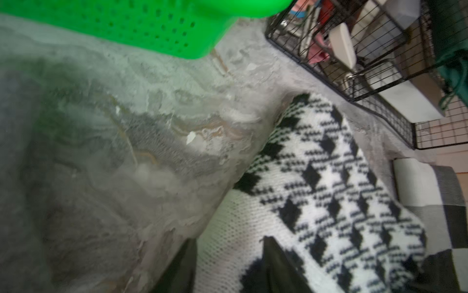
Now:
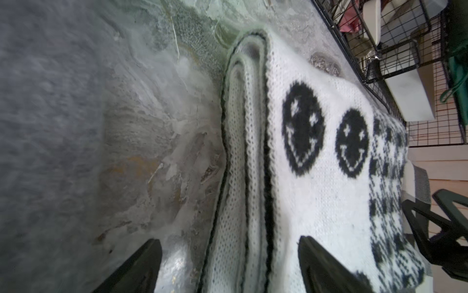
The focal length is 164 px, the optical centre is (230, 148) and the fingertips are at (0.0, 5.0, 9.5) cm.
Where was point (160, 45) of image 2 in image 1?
[117, 163]
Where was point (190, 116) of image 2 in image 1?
[155, 219]
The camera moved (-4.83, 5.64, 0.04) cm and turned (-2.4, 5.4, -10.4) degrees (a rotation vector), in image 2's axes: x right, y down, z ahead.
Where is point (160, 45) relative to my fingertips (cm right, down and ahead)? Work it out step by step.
In image 1: (117, 163)
Lens distortion: small, but non-square pixels can throw off triangulation
Depth ≈ 11.6 cm
Right of the camera ≈ -4.9 cm
Down from the camera ≈ -6.8 cm
From the fingertips = (right, down, depth) - fingertips = (-4.9, -6.8, 11.6) - (0.0, 5.0, 9.5) = (-4.9, -11.8, 2.1) cm
Between the fingers? no
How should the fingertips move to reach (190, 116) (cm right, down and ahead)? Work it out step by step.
In image 1: (155, 219)
Lens distortion: small, but non-square pixels can throw off triangulation
Depth ≈ 12.4 cm
Right of the camera = (x - centre x) * depth / focal length = (190 - 230) * 12.4 / 164 = -3.0 cm
Down from the camera = (y - centre y) * depth / focal length = (116 - 148) * 12.4 / 164 = -2.4 cm
From the fingertips = (right, down, depth) - fingertips = (-3.0, -2.4, 12.4) - (0.0, 5.0, 9.5) = (-3.0, -7.4, 2.9) cm
Between the fingers? no
